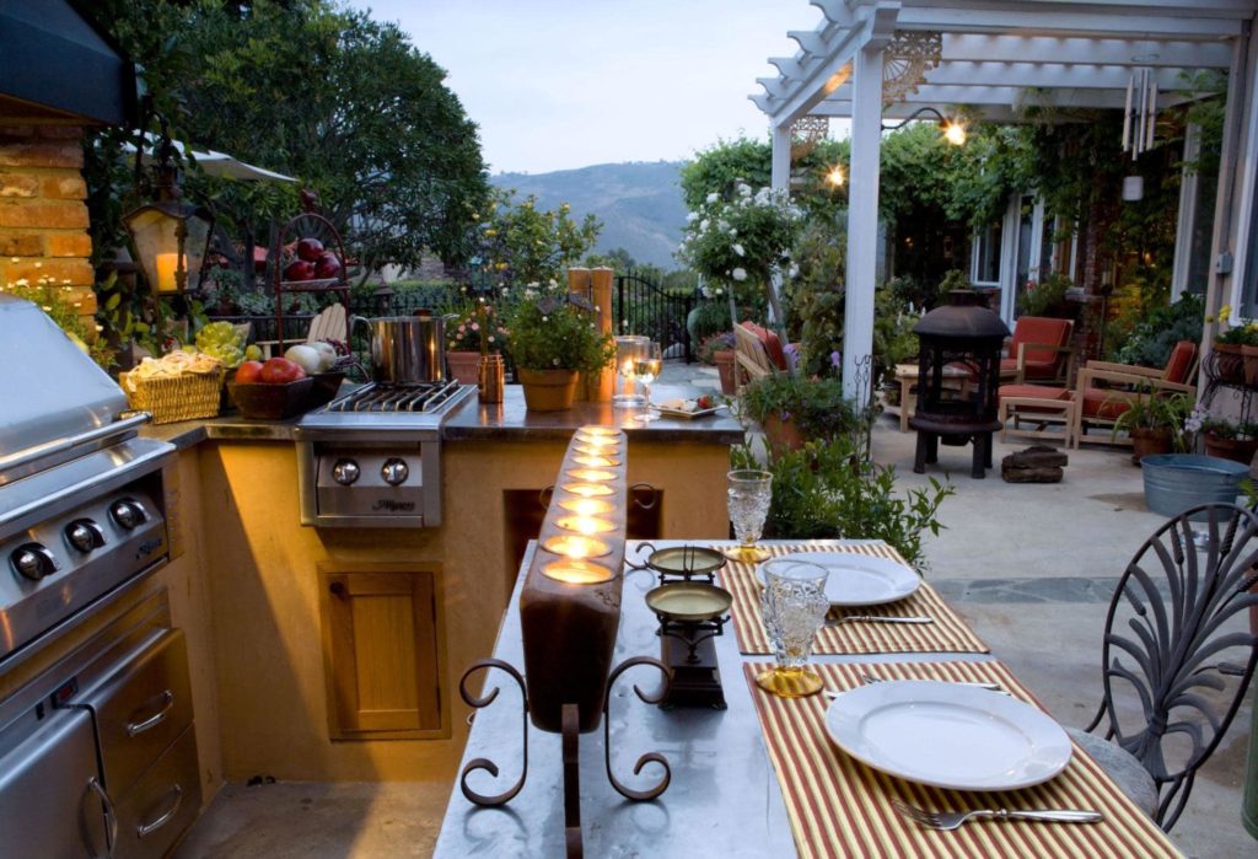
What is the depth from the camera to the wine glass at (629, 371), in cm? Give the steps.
Opposite edges: (633, 335), (626, 405)
True span parallel to the image plane ≈ 22.5 cm
Span in the image = √((633 − 626)² + (405 − 335)²) = 70 px
Focal length ≈ 930 px
Depth = focal length × true span / span in the image = 930 × 22.5 / 70 = 298.9 cm
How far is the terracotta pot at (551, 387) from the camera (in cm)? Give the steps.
Opposite edges: (518, 379), (578, 379)
True span parallel to the image plane ≈ 19.2 cm
Span in the image = 578 − 518 = 60 px
Depth = focal length × true span / span in the image = 930 × 19.2 / 60 = 297.6 cm
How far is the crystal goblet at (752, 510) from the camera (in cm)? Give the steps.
Opposite edges: (749, 468), (749, 563)
True span parallel to the image plane ≈ 20.0 cm
Span in the image = 563 − 468 = 95 px
Depth = focal length × true span / span in the image = 930 × 20.0 / 95 = 195.8 cm
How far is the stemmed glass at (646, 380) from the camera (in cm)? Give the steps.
Opposite edges: (660, 345), (642, 413)
True span parallel to the image plane ≈ 22.0 cm
Span in the image = √((660 − 642)² + (413 − 345)²) = 70 px
Depth = focal length × true span / span in the image = 930 × 22.0 / 70 = 292.3 cm
